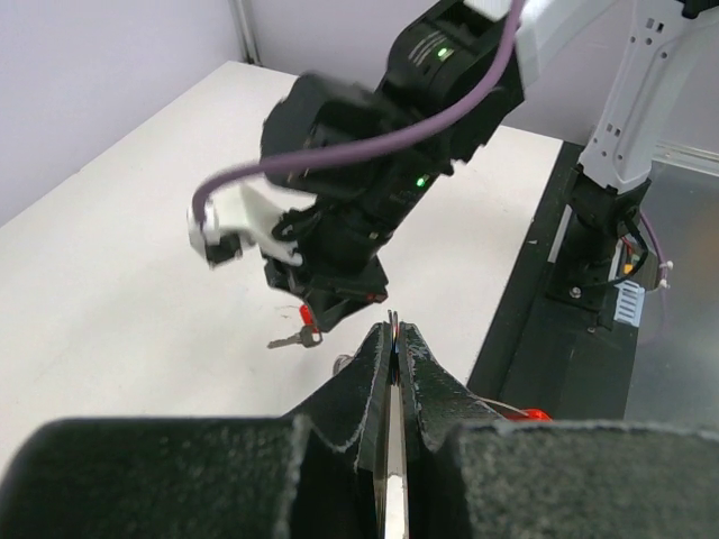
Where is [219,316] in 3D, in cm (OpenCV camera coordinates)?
(-17.2, 5.8, 62.0)

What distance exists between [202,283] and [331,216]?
1.156 feet

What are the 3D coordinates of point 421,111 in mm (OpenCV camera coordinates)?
(41, -103, 316)

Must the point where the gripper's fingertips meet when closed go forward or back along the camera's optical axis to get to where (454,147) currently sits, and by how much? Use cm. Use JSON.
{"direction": "forward", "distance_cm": 16.9}

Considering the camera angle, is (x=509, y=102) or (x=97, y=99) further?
(x=97, y=99)

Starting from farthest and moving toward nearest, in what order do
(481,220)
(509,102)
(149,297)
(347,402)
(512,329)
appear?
(481,220) > (149,297) > (512,329) > (509,102) > (347,402)

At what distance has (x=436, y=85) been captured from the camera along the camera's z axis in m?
0.300

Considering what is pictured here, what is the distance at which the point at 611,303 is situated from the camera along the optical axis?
582 millimetres

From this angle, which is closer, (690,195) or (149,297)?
(149,297)

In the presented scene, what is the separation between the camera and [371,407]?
8.4cm

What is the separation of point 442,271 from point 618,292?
0.226 meters

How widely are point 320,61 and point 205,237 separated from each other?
2.588ft

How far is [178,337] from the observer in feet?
1.978

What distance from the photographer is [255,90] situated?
96.2cm

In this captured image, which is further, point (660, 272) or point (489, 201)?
point (489, 201)

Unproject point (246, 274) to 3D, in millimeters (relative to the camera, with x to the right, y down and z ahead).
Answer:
(-147, 7, 659)

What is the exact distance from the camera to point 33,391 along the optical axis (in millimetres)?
572

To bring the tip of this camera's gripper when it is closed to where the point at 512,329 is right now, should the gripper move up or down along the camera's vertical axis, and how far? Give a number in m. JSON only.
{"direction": "down", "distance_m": 0.052}

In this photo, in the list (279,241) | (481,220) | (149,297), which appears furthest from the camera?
(481,220)

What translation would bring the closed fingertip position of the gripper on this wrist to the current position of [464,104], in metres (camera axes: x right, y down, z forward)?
(0.051, -0.118, 0.138)

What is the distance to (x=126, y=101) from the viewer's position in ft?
2.841

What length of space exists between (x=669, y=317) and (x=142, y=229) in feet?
2.368

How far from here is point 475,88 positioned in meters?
0.287

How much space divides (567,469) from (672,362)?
0.615 m

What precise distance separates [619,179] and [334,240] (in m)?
0.334

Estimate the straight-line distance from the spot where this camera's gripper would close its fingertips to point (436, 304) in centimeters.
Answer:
46.2

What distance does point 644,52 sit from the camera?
15.98 inches
